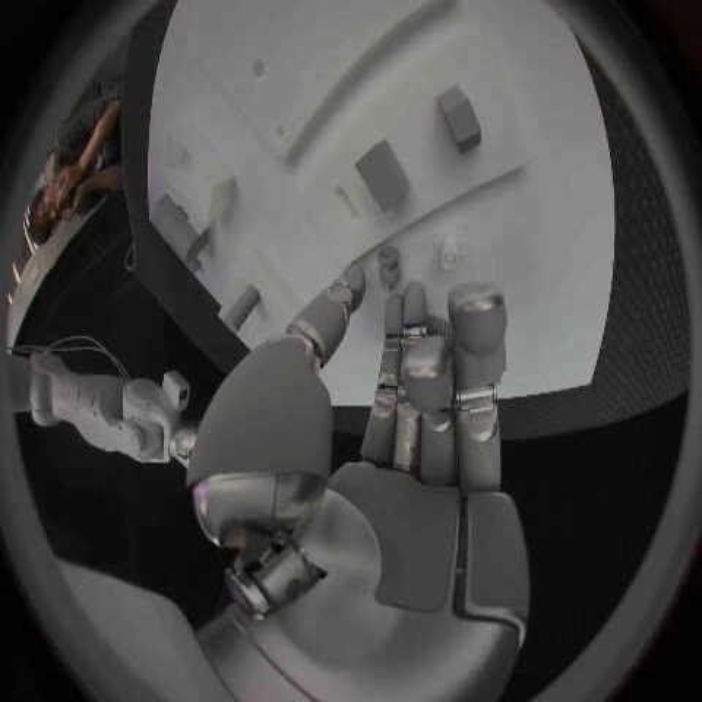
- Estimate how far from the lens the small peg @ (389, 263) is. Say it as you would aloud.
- Eleven centimetres
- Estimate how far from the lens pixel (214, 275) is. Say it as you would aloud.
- Twenty-one centimetres
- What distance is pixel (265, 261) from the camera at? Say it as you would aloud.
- Sixteen centimetres
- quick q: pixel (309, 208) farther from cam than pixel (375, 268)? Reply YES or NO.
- NO
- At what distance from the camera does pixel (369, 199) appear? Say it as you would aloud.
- Ten centimetres
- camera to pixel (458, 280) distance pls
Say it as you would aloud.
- Eleven centimetres
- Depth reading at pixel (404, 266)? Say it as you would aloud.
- Twelve centimetres
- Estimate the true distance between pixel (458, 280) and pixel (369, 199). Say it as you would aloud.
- Seven centimetres
